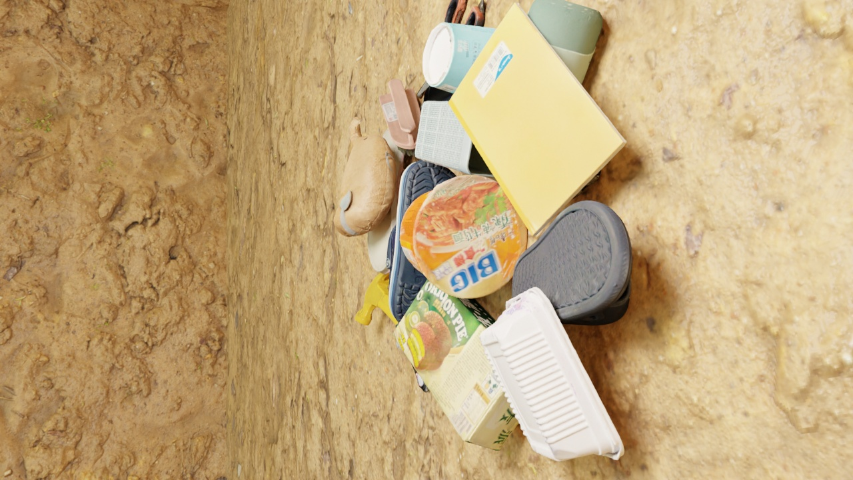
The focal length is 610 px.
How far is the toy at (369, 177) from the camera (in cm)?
102.4
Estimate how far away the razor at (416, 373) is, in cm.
91.8
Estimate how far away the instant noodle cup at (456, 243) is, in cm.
79.1
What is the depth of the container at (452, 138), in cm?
80.2
